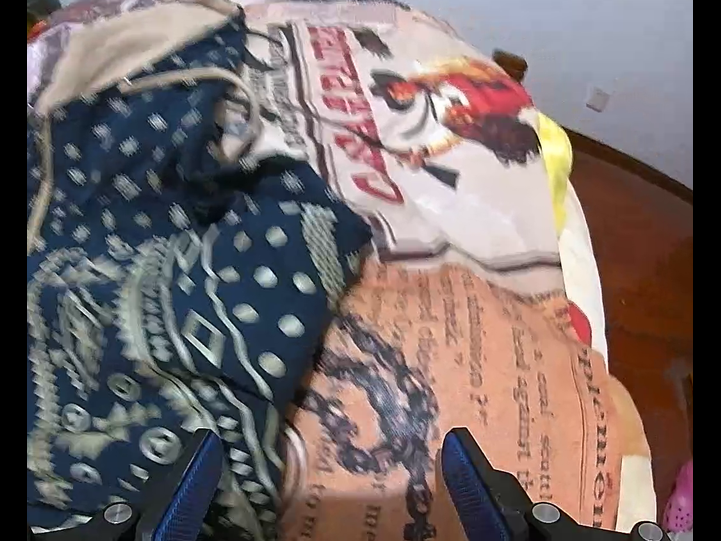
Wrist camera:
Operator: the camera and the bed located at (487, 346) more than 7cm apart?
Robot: yes
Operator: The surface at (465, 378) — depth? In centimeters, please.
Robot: about 15.3cm
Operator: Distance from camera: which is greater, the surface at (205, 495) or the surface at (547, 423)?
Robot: the surface at (547, 423)
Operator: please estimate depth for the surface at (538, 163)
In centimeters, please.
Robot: about 30.6cm
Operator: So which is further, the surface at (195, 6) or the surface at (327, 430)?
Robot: the surface at (195, 6)
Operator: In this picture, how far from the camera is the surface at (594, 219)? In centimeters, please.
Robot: about 122.7cm
